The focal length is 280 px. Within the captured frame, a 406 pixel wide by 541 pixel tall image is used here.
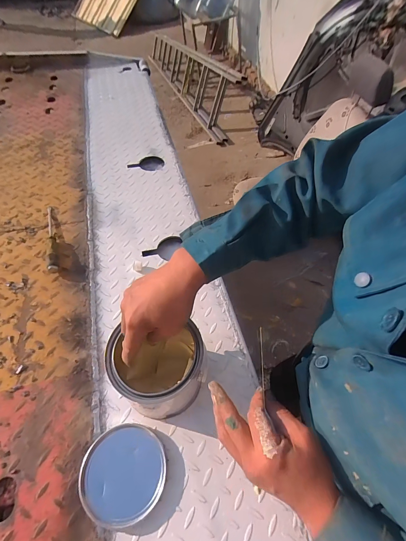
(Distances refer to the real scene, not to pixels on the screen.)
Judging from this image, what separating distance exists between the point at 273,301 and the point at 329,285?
34.1 centimetres

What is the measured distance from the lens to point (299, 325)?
4.881 feet

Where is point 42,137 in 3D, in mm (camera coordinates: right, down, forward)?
(-604, -499, 1040)

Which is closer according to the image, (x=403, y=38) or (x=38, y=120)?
(x=38, y=120)

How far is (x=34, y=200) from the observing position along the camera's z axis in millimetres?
839

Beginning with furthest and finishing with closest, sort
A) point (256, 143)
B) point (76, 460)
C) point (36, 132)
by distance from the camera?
point (256, 143), point (36, 132), point (76, 460)

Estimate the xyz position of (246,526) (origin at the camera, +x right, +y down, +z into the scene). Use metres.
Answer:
(0.067, 0.394, 0.427)

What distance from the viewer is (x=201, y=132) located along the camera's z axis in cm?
252.2

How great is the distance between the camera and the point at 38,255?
27.98 inches

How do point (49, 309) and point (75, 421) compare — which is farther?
point (49, 309)

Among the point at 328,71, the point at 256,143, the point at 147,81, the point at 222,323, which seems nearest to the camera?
the point at 222,323

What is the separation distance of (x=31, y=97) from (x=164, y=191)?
0.858 m

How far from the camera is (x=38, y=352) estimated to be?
1.864 feet

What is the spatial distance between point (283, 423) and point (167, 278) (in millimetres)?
236

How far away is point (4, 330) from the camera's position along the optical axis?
593 millimetres

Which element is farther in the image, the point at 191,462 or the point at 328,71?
the point at 328,71

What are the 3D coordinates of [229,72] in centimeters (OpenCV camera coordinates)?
(21.2, -159.9, 223.5)

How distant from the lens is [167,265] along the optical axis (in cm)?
38.1

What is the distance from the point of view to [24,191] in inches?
33.48

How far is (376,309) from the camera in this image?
0.806ft

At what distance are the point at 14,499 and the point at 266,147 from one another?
241.5 centimetres

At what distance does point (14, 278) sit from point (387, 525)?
0.794 m

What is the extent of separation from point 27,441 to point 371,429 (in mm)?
532
